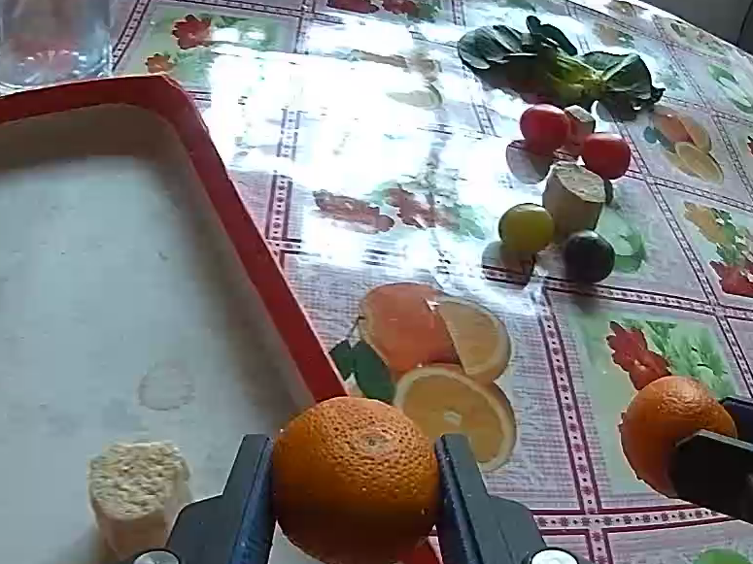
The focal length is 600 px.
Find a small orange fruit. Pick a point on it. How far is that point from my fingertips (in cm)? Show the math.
Where the fingertips would meet: pixel (350, 453), depth ≈ 13.1 cm
Small orange fruit: pixel (358, 481), depth ≈ 10.1 cm
Ahead = object depth − fingertip depth = 10.1 − 13.1 = -3.0 cm
Right of the fingertips ≈ 0.1 cm
Down from the fingertips ≈ -0.3 cm
Straight-line distance = √(ahead² + right² + down²) = √((-3.0)² + 0.1² + (-0.3)²) = 3.0 cm
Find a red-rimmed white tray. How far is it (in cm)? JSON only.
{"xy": [1, 288], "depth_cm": 21.3}
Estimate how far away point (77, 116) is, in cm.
27.6
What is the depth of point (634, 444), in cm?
14.8
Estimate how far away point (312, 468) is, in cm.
10.4
